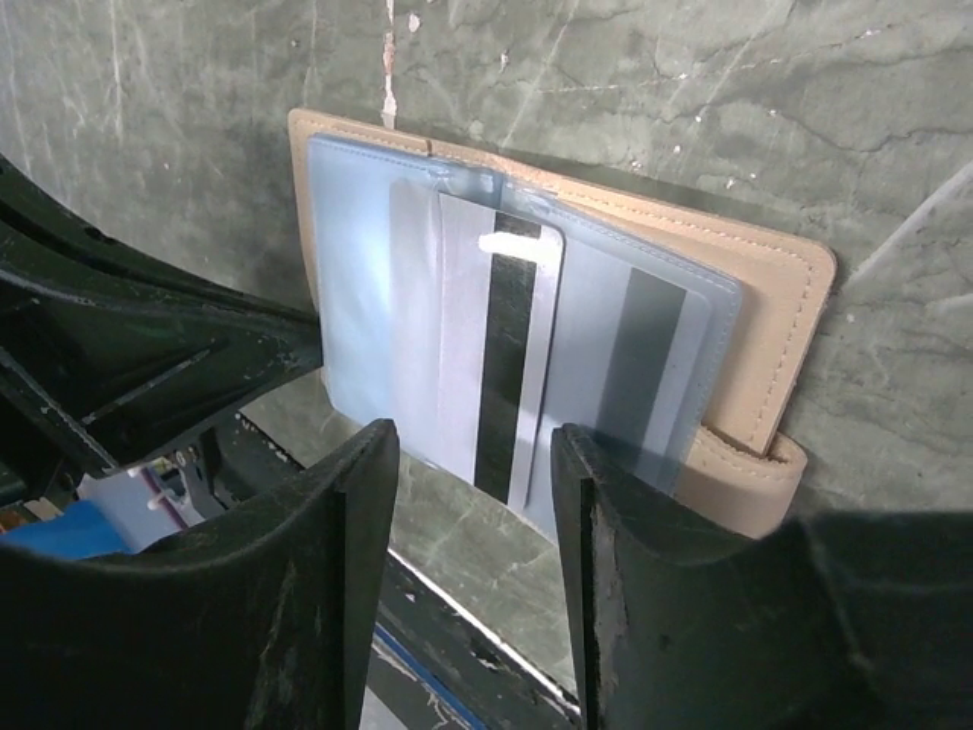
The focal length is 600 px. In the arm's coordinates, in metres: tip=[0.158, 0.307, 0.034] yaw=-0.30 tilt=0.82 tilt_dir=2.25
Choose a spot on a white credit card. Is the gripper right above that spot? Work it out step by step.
White credit card: pixel (510, 367)
Going straight down, the gripper lands at: (516, 409)
Gap right in the picture ≈ -0.003 m
Gap up in the picture ≈ 0.012 m
Picture right, in the arm's axes = (cos(yaw), sin(yaw)) = (cos(-0.30), sin(-0.30)) = (0.955, -0.296)
Picture up, in the arm's axes = (-sin(yaw), cos(yaw)) = (0.296, 0.955)
Move = gap right * picture right + gap up * picture up = -0.003 * (0.955, -0.296) + 0.012 * (0.296, 0.955) = (0.001, 0.012) m
Target = tip + move = (0.158, 0.307) + (0.001, 0.012) = (0.159, 0.319) m
Length of the move = sqrt(0.001^2 + 0.012^2) = 0.012 m
Lined up (within 0.02 m)? 0.012 < 0.02, so yes
